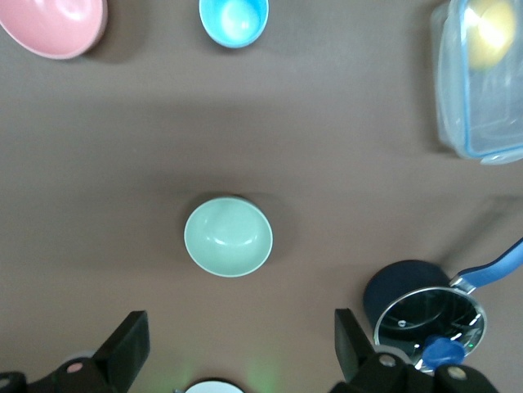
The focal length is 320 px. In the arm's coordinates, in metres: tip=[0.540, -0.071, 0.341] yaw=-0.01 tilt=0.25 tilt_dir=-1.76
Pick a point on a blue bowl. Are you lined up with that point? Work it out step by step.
Blue bowl: pixel (233, 22)
Where the gripper would land: (263, 157)
Gap right in the picture ≈ -0.038 m
Gap up in the picture ≈ 0.185 m
Picture right, in the arm's axes = (cos(yaw), sin(yaw)) = (cos(-0.01), sin(-0.01)) = (1.000, -0.010)
Picture up, in the arm's axes = (-sin(yaw), cos(yaw)) = (0.010, 1.000)
Move = gap right × picture right + gap up × picture up = -0.038 × (1.000, -0.010) + 0.185 × (0.010, 1.000) = (-0.036, 0.185) m
Target = tip + move = (0.540, -0.071) + (-0.036, 0.185) = (0.504, 0.114) m
Length of the move = √((-0.036)² + 0.185²) = 0.188 m
Lined up (within 0.02 m)? 0.188 ≥ 0.02, so no
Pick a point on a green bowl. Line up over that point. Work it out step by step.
Green bowl: pixel (227, 235)
Where the gripper would land: (263, 157)
Gap right in the picture ≈ -0.062 m
Gap up in the picture ≈ -0.131 m
Picture right, in the arm's axes = (cos(yaw), sin(yaw)) = (cos(-0.01), sin(-0.01)) = (1.000, -0.010)
Picture up, in the arm's axes = (-sin(yaw), cos(yaw)) = (0.010, 1.000)
Move = gap right × picture right + gap up × picture up = -0.062 × (1.000, -0.010) + (-0.131) × (0.010, 1.000) = (-0.063, -0.130) m
Target = tip + move = (0.540, -0.071) + (-0.063, -0.130) = (0.477, -0.201) m
Length of the move = √((-0.063)² + (-0.130)²) = 0.144 m
Lined up already (within 0.02 m)? 0.144 ≥ 0.02, so no
